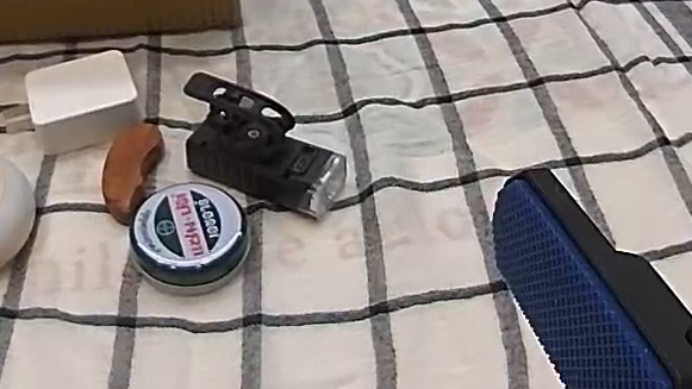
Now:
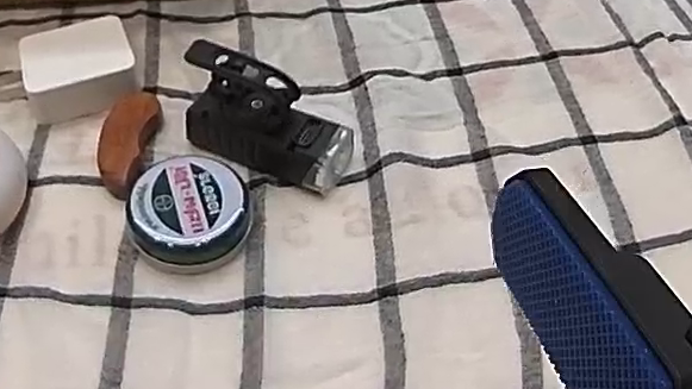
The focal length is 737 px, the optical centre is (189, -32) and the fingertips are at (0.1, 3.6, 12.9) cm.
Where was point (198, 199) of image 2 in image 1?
[199, 223]
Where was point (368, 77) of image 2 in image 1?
[361, 106]
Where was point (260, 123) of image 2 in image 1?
[256, 151]
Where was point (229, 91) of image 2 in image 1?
[226, 121]
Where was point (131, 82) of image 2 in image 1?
[133, 114]
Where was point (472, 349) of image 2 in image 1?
[460, 362]
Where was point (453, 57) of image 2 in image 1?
[442, 85]
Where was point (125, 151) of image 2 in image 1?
[128, 180]
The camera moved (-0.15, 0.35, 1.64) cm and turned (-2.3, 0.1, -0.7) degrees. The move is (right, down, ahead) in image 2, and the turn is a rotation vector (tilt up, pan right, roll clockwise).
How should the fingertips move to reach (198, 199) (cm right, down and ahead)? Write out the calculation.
Match in image 1: (199, 223)
Lens distortion: small
With the camera's turn undone = (199, 223) rotated by (2.3, -0.1, 0.7) degrees = (195, 190)
Parallax in y = 190 − 199 = -9 px, too small to triangulate
Depth ≈ 27.8 cm
Right of the camera ≈ 0.4 cm
Down from the camera ≈ 9.0 cm
Offset = (right, down, depth) − fingertips = (0.4, 9.0, 27.8) − (0.1, 3.6, 12.9) = (0.3, 5.4, 14.9) cm
Between the fingers? no
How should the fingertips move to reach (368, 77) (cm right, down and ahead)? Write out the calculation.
Match in image 1: (361, 106)
Lens distortion: small
With the camera's turn undone = (361, 106) rotated by (2.3, -0.1, 0.7) degrees = (357, 78)
Parallax in x = 357 − 368 = -11 px
Pixels from centre = 357 − 189 = 168 px
Depth = (focal length × move right − pixels from centre × move ahead) ÷ parallax = (737 × (-0.15) − 168 × 1.64) ÷ (-11) = (-110.55 − 275.52) ÷ (-11) = -386.07 ÷ (-11) = 35.1 cm
Right of the camera ≈ 8.8 cm
Down from the camera ≈ 5.4 cm
Offset = (right, down, depth) − fingertips = (8.8, 5.4, 35.1) − (0.1, 3.6, 12.9) = (8.7, 1.8, 22.2) cm
Between the fingers? no
